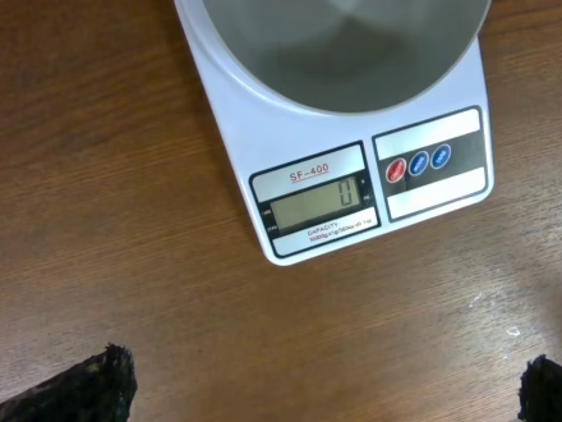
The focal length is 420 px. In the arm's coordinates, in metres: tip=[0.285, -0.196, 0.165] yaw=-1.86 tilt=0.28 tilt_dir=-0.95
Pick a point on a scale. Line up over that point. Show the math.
Scale: pixel (344, 78)
Going straight down, the gripper lands at: (287, 226)
Gap right in the image ~ 0.026 m
Gap up in the image ~ 0.080 m
Image right, in the arm's axes = (cos(yaw), sin(yaw)) = (cos(-1.86), sin(-1.86)) = (-0.285, -0.958)
Image up, in the arm's axes = (-sin(yaw), cos(yaw)) = (0.958, -0.285)
Move = gap right * image right + gap up * image up = 0.026 * (-0.285, -0.958) + 0.080 * (0.958, -0.285) = (0.069, -0.048) m
New position = tip + move = (0.285, -0.196) + (0.069, -0.048) = (0.354, -0.244) m
Length of the move = sqrt(0.069**2 + (-0.048)**2) = 0.084 m
Lined up already (within 0.02 m)? 0.084 >= 0.02, so no
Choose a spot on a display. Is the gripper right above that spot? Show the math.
Display: pixel (327, 200)
Going straight down, the gripper lands at: (287, 226)
Gap right in the image ~ 0.024 m
Gap up in the image ~ 0.015 m
Image right, in the arm's axes = (cos(yaw), sin(yaw)) = (cos(-1.86), sin(-1.86)) = (-0.285, -0.958)
Image up, in the arm's axes = (-sin(yaw), cos(yaw)) = (0.958, -0.285)
Move = gap right * image right + gap up * image up = 0.024 * (-0.285, -0.958) + 0.015 * (0.958, -0.285) = (0.008, -0.027) m
New position = tip + move = (0.285, -0.196) + (0.008, -0.027) = (0.293, -0.223) m
Length of the move = sqrt(0.008**2 + (-0.027)**2) = 0.028 m
Lined up (within 0.02 m)? 0.028 >= 0.02, so no
